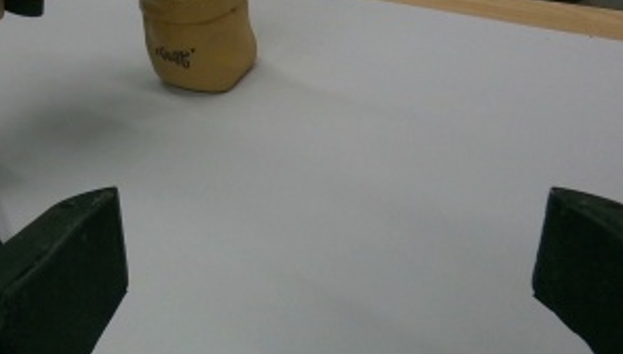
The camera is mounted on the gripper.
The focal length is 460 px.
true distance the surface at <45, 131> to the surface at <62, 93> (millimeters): 52
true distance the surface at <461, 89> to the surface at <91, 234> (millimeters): 295
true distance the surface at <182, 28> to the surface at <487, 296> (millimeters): 249
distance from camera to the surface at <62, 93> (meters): 0.37
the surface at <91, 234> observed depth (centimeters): 8
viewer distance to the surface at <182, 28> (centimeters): 31
